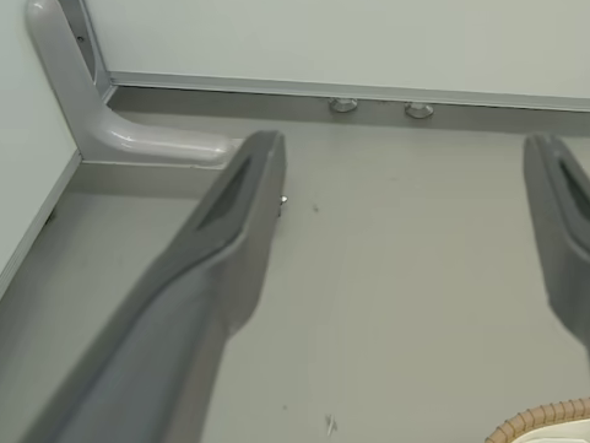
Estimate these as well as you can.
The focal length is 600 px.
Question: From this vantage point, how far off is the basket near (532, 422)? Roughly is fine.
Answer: 0.40 meters

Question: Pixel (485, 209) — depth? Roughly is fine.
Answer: 0.72 meters

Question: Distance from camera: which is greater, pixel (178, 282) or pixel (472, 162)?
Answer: pixel (472, 162)

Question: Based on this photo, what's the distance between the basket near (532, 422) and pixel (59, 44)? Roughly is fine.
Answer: 0.54 meters

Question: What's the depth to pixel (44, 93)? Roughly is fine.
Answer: 0.63 meters

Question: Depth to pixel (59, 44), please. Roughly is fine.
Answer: 0.61 meters

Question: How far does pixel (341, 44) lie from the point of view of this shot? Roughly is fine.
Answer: 0.71 meters

